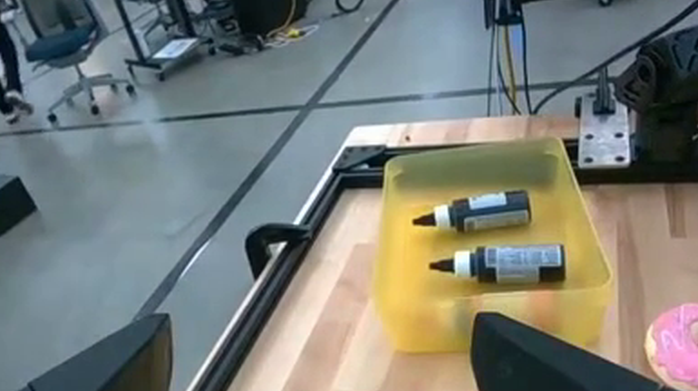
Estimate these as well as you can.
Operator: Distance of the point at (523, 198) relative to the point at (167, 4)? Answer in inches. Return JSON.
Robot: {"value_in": 181.8}
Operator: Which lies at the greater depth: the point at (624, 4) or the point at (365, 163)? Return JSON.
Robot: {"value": "point at (624, 4)"}
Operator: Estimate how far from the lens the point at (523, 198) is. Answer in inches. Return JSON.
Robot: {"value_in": 25.1}
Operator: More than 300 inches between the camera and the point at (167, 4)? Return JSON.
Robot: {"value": false}
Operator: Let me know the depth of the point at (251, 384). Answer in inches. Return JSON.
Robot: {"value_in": 20.8}
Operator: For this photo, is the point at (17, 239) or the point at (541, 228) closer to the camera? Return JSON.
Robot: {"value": "point at (541, 228)"}
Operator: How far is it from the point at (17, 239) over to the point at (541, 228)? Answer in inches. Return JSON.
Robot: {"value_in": 115.4}
